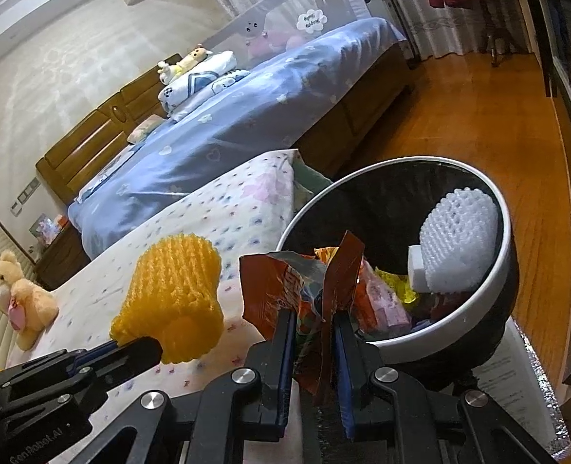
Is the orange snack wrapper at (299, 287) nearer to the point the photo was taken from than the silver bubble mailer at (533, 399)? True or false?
true
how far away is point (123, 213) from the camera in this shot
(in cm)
Along the camera's viewing axis, point (123, 213) is 64.5 centimeters out.
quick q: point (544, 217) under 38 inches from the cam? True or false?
true
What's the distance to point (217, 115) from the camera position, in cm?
From where the picture was taken, point (217, 115) is about 80.6 centimeters away.
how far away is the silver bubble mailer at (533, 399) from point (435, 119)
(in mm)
The vector from point (435, 119) to the silver bubble mailer at (533, 399) has a length of 1298 millimeters.
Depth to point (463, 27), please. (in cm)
The range from the camera to point (463, 27) is 157.4 centimeters.
